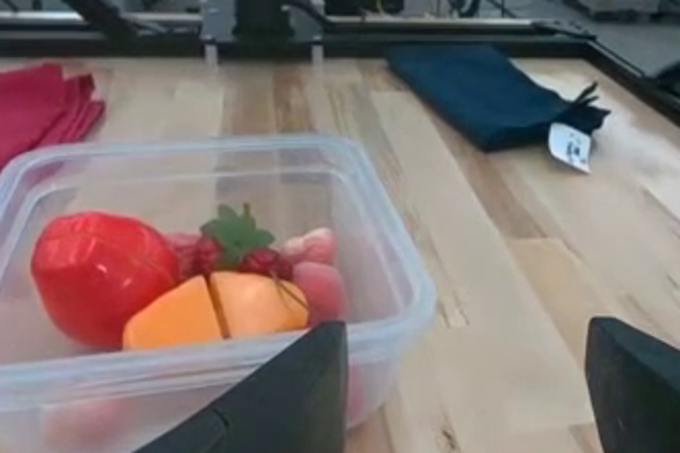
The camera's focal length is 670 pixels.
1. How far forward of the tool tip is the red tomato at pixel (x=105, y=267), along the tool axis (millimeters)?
160 millimeters
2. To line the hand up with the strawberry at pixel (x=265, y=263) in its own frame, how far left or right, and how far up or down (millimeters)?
left by 76 millimeters, down by 68 millimeters
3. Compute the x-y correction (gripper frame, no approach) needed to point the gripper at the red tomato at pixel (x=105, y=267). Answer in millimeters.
left by 138 millimeters, down by 58 millimeters
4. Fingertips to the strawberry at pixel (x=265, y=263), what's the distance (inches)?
8.4 inches
